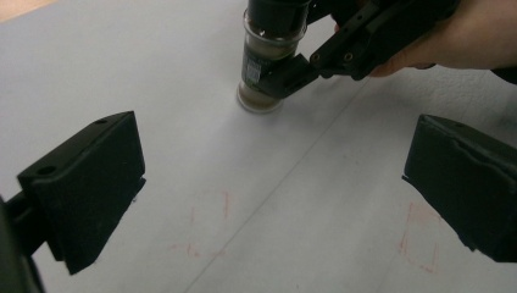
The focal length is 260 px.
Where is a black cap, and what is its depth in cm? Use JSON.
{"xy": [278, 15], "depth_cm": 15.0}
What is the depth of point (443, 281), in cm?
17.4
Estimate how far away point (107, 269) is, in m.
0.15
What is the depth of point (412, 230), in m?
0.19
